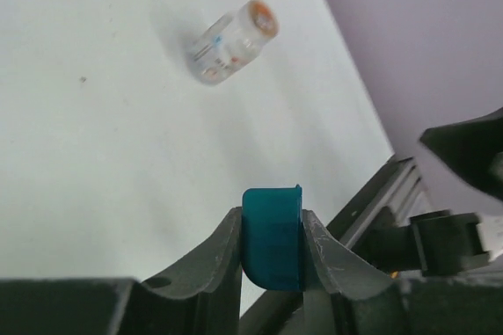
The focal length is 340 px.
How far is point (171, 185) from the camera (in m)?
0.308
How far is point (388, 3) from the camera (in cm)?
67.2
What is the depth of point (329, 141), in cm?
52.8
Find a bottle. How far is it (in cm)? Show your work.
Pixel: (234, 40)
Edge pixels: (196, 75), (270, 9)
Apparent span = √((270 − 196)² + (75 − 9)²) = 99 px
True span ≈ 10.1 cm
Distance = focal length × true span ÷ apparent span = 340 × 10.1 ÷ 99 = 34.7 cm
